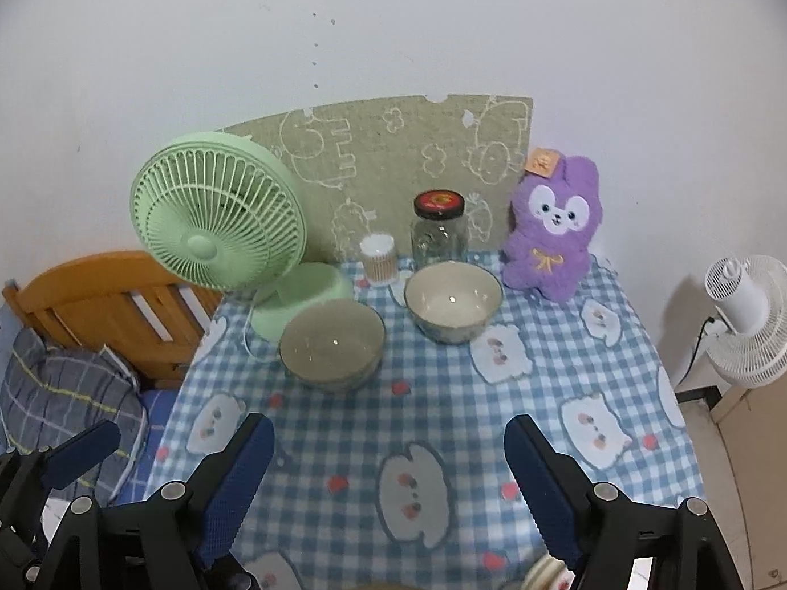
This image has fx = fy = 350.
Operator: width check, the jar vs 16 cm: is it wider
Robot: no
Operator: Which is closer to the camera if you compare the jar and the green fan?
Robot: the green fan
